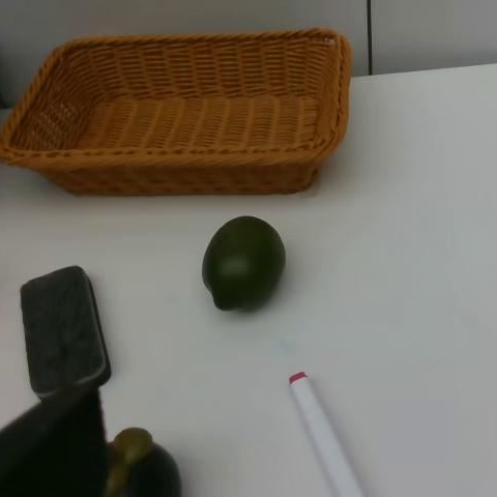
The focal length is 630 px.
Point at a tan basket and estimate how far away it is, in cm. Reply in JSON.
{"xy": [183, 114], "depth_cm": 65.2}
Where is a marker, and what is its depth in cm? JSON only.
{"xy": [338, 471], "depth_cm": 37.0}
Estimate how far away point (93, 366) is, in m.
0.429
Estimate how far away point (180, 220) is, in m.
0.544
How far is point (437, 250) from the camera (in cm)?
50.0
